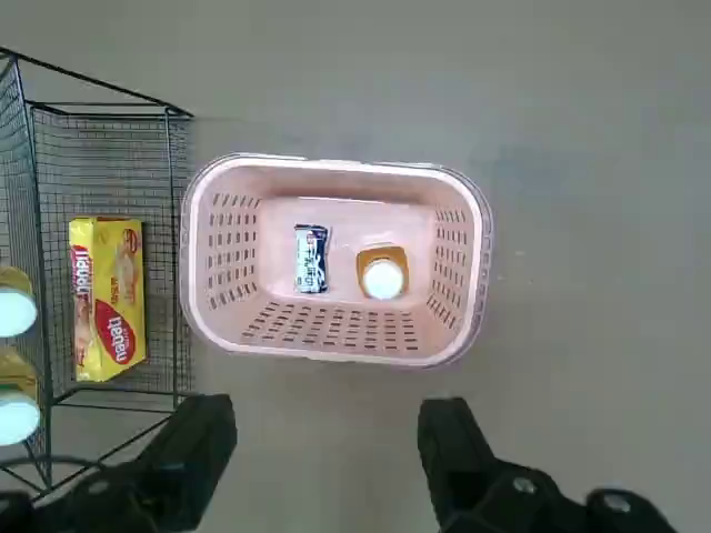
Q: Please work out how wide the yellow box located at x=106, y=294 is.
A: About 0.091 metres
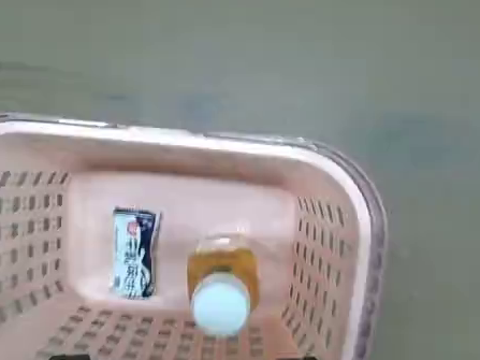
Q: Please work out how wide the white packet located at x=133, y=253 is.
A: About 0.041 metres
